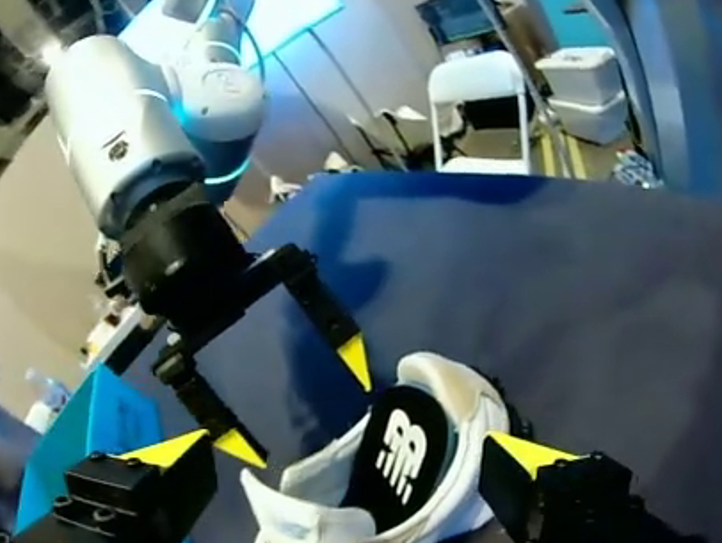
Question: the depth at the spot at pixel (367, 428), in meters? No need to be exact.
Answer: 0.23 meters

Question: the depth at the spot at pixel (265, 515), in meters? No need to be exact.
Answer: 0.16 meters

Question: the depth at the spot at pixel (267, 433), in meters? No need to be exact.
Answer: 0.40 meters

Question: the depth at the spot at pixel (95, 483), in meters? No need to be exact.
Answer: 0.06 meters

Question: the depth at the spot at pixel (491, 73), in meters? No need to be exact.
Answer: 1.06 meters

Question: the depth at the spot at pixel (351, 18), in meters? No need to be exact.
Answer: 2.00 meters

